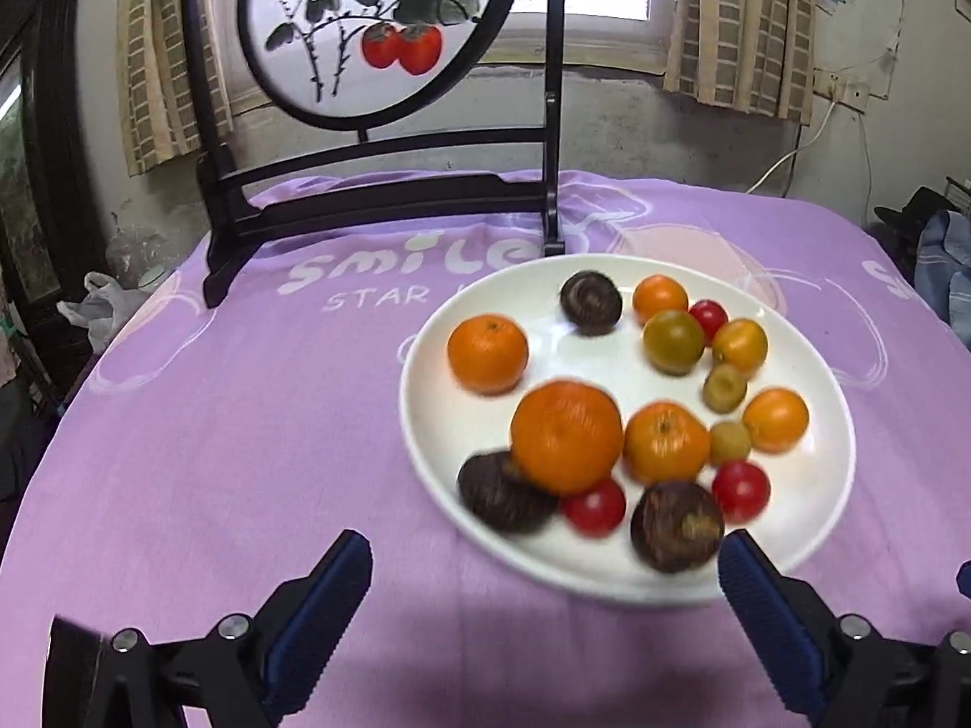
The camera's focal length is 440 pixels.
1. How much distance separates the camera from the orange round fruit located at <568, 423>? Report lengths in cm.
16.2
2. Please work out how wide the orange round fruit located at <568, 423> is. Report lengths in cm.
4.3
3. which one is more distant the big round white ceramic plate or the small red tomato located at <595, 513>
big round white ceramic plate
